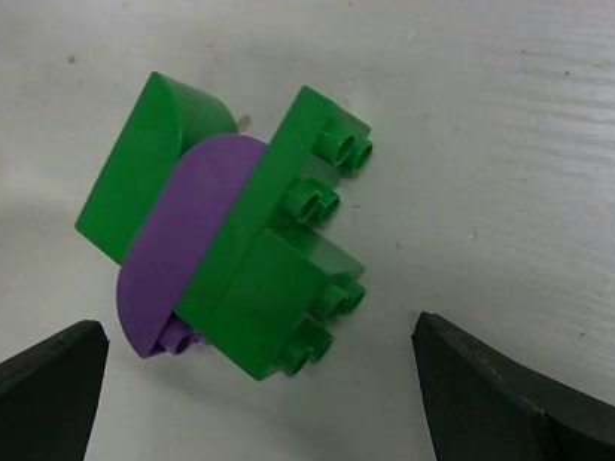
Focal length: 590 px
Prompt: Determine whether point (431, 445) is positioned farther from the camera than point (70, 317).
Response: No

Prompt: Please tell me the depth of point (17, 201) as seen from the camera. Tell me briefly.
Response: Seen from the camera, point (17, 201) lies at a depth of 8.1 inches.

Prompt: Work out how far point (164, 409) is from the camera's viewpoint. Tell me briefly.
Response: In camera coordinates, point (164, 409) has a depth of 7.2 inches.

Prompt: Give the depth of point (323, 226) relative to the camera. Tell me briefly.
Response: In camera coordinates, point (323, 226) has a depth of 6.4 inches.

